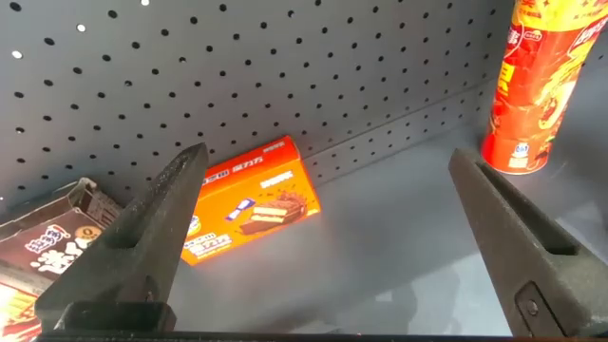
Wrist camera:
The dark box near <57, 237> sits 27 centimeters from the camera.
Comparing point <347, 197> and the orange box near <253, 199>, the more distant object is point <347, 197>.
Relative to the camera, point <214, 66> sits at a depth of 26 centimeters.
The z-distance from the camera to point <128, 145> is 28 centimeters.
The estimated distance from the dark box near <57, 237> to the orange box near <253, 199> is 17 centimeters.
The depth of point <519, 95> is 27 centimeters.
